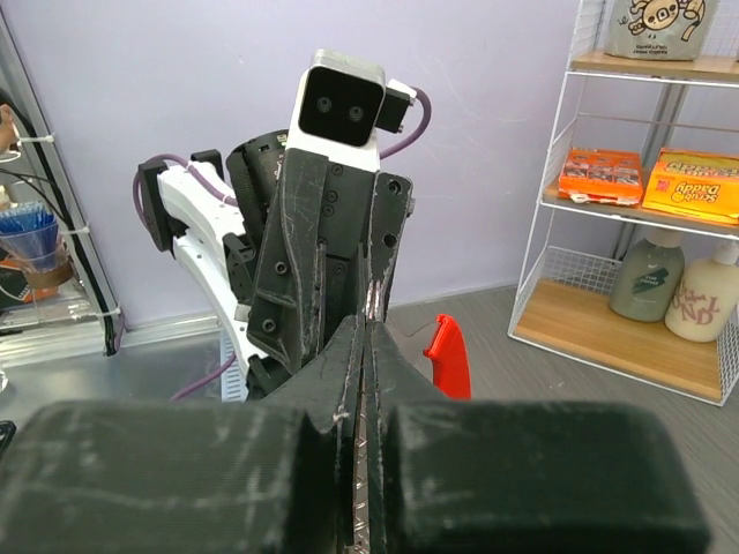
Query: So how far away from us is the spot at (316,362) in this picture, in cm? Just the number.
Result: 10.3
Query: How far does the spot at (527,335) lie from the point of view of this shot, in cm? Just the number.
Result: 72.7
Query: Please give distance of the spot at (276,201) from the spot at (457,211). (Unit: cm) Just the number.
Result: 64.4
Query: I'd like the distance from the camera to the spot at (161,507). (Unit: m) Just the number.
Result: 0.030
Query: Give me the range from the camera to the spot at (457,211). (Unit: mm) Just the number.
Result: 832
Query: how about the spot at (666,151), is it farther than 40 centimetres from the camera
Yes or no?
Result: yes
